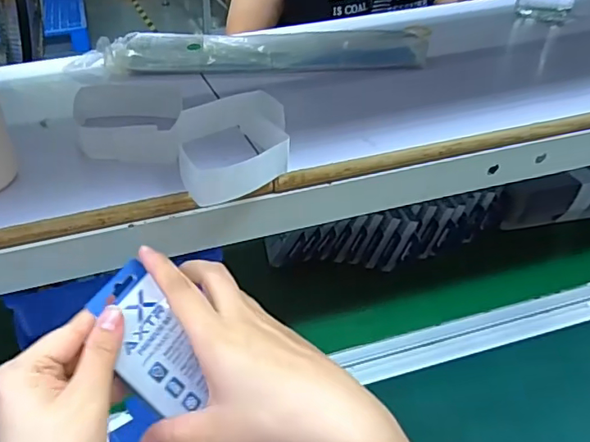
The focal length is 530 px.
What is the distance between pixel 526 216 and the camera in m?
0.718

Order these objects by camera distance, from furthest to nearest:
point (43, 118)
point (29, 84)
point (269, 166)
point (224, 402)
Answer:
point (29, 84) → point (43, 118) → point (269, 166) → point (224, 402)

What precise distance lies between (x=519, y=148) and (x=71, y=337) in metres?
0.386

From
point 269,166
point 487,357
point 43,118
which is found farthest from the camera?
point 487,357

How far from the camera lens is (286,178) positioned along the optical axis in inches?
15.55

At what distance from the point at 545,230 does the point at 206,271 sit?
544 mm

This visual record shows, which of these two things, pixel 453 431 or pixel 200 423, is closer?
pixel 200 423

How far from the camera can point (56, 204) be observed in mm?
350

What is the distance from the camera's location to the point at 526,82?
28.09 inches

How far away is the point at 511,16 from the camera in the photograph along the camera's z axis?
2.269 ft

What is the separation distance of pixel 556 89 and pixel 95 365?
957 millimetres

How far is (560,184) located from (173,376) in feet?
1.807

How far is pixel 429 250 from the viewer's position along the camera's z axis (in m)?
0.665

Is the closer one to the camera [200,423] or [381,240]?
[200,423]

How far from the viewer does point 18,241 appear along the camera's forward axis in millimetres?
328

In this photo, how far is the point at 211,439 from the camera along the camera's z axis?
28.8 cm

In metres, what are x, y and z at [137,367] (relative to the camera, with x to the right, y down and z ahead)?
(-0.097, 0.089, 0.312)

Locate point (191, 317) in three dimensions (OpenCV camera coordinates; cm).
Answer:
(-6.1, 5.6, 30.2)

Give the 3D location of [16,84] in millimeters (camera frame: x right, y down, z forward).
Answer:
(-275, -136, 479)

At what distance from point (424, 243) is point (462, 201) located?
0.064 metres

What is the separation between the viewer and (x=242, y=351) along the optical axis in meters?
0.287

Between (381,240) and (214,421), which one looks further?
(381,240)

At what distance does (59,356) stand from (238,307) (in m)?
0.108
